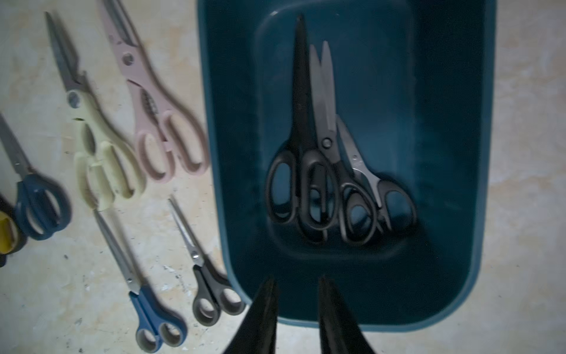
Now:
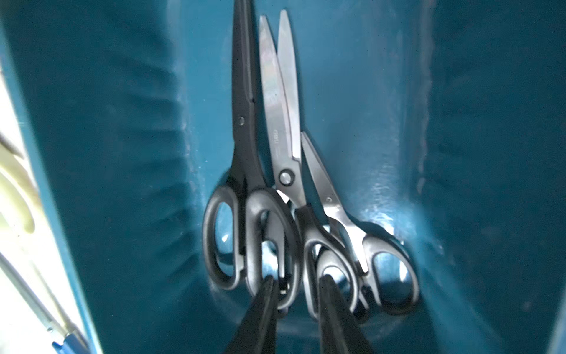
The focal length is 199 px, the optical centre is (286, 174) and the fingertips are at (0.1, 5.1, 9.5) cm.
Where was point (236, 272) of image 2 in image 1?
[292, 209]
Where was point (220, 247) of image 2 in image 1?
[273, 202]
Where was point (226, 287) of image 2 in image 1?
[283, 222]
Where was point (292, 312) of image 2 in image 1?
[328, 245]
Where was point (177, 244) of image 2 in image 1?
[248, 194]
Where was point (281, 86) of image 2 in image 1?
[323, 86]
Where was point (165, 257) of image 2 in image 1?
[244, 198]
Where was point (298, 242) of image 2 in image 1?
[336, 185]
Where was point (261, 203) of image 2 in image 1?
[313, 157]
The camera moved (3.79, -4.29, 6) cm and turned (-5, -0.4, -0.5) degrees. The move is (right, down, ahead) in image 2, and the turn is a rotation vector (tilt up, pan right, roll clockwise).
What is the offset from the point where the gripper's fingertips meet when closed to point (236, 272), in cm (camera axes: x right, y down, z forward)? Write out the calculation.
Same point in image 1: (292, 209)
Lens distortion: small
Without the rotation = (292, 209) rotated by (5, 0.4, 0.5) degrees = (293, 191)
Shift in y = 191 - 272 = -81 px
Pixels from centre = 191 - 174 = 17 px
Depth = (focal length · move down - pixels from centre · move ahead) / shift = (199 · (-4.29) - 17 · 6) / (-81) = (-853.71 - 102) / (-81) = -955.71 / (-81) = 11.8 cm
Right of the camera ≈ -3.0 cm
Down from the camera ≈ 5.4 cm
Offset = (right, down, depth) - fingertips = (-3.0, 5.4, 11.8) - (0.1, 5.1, 9.5) = (-3.1, 0.3, 2.3) cm
Between the fingers? no
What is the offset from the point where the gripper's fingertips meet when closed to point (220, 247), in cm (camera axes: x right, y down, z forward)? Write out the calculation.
Same point in image 1: (273, 202)
Lens distortion: small
Without the rotation = (273, 202) rotated by (5, 0.4, 0.5) degrees = (274, 184)
Shift in y = 184 - 247 = -63 px
Pixels from centre = 184 - 174 = 10 px
Depth = (focal length · move down - pixels from centre · move ahead) / shift = (199 · (-4.29) - 10 · 6) / (-63) = (-853.71 - 60) / (-63) = -913.71 / (-63) = 14.5 cm
Right of the camera ≈ -4.8 cm
Down from the camera ≈ 5.0 cm
Offset = (right, down, depth) - fingertips = (-4.8, 5.0, 14.5) - (0.1, 5.1, 9.5) = (-4.9, -0.1, 5.0) cm
Between the fingers? no
